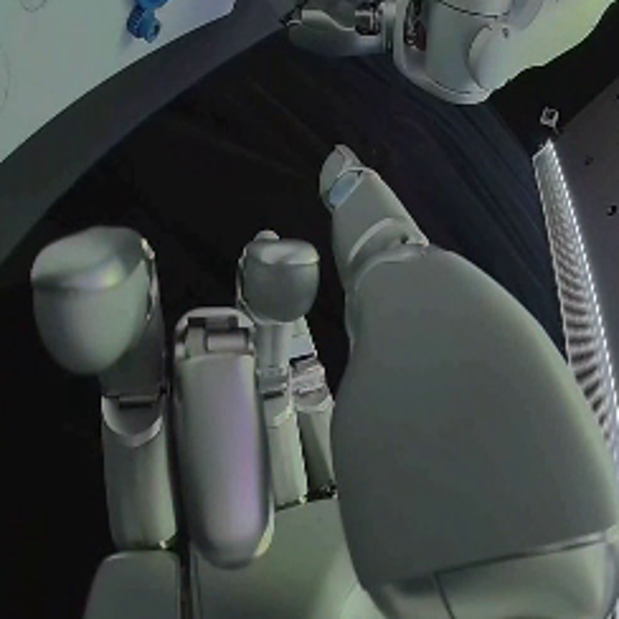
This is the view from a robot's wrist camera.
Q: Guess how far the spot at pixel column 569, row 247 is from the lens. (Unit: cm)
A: 185.0 centimeters
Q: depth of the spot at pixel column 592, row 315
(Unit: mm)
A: 1481 millimeters
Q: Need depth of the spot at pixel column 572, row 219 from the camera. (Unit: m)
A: 1.915 meters
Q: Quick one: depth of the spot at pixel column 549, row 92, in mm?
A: 2272 millimeters
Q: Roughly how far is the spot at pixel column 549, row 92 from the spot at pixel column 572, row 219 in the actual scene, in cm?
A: 111.2 centimeters
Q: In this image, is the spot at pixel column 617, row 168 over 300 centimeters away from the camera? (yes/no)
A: no
